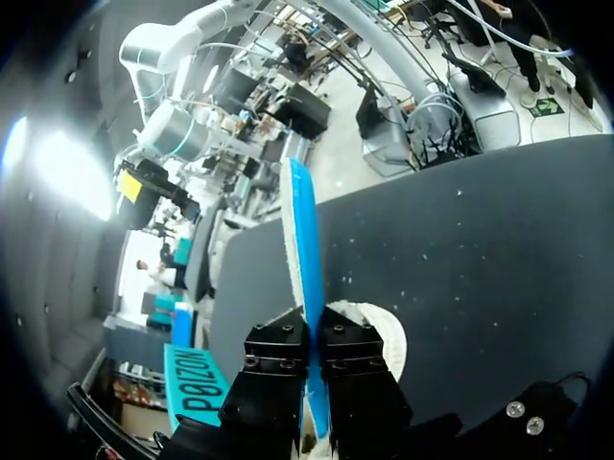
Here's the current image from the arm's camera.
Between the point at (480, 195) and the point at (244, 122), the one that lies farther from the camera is the point at (244, 122).
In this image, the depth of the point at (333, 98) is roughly 2.127 m.
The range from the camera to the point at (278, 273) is 0.329 m.
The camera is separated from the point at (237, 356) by 0.362 m.
